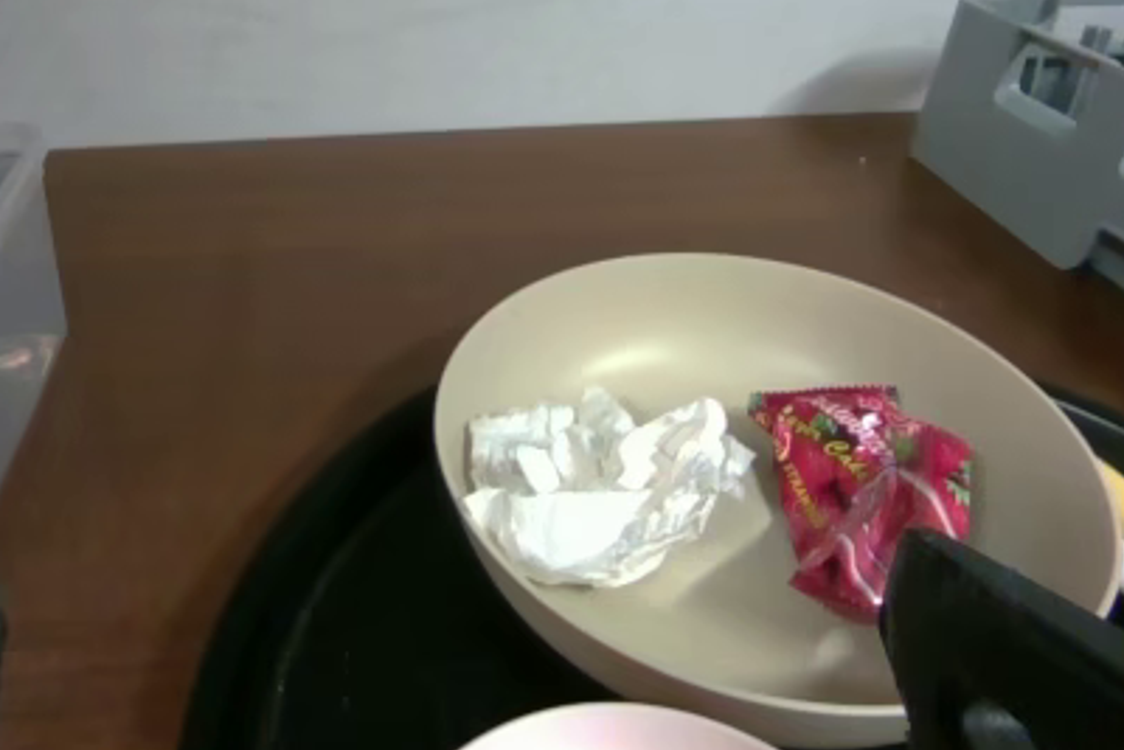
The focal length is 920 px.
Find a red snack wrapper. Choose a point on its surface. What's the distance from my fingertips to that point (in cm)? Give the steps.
Where the fingertips would meet: at (439, 583), depth ≈ 9.5 cm
Red snack wrapper: at (875, 470), depth ≈ 29.9 cm
Ahead = object depth - fingertip depth = 29.9 - 9.5 = 20.4 cm
Right of the fingertips ≈ 14.1 cm
Down from the fingertips ≈ 3.5 cm
Straight-line distance = sqrt(ahead^2 + right^2 + down^2) = sqrt(20.4^2 + 14.1^2 + 3.5^2) = 25.0 cm
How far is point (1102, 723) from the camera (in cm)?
6.5
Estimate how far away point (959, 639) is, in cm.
8.2
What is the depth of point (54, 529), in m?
0.318
